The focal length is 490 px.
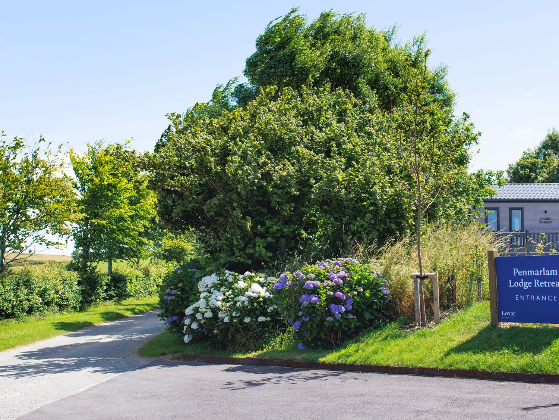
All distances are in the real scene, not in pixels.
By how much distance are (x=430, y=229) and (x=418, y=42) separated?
15739 mm

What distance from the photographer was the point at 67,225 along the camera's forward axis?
72.2 feet

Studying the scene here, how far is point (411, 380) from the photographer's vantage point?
7.48 meters

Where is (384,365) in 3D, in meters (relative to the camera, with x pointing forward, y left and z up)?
(8.20, -1.77, -2.61)

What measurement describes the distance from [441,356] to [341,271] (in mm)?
2643

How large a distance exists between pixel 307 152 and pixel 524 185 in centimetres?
2387

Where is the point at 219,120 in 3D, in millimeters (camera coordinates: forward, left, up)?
(14961, 1831, 2727)

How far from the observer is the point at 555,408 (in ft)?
18.5

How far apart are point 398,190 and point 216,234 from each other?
5760mm

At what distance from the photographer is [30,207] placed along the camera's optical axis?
67.6 ft

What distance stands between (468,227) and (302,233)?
4412mm

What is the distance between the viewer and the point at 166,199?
14789 millimetres

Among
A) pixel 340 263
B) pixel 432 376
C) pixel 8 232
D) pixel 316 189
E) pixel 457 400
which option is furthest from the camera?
pixel 8 232

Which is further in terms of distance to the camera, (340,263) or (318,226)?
(318,226)

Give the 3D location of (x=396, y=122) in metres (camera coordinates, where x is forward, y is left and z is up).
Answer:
(16.86, -4.04, 3.01)

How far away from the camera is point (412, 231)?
13.0 metres

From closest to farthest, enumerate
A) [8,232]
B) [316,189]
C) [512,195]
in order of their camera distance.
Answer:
1. [316,189]
2. [8,232]
3. [512,195]

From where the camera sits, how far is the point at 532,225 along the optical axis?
28141 millimetres

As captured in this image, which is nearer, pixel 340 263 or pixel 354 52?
pixel 340 263

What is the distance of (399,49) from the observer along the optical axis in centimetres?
2475

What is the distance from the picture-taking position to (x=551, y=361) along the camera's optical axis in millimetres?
7059

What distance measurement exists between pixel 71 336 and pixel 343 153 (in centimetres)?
1095

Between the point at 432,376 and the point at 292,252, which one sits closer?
the point at 432,376
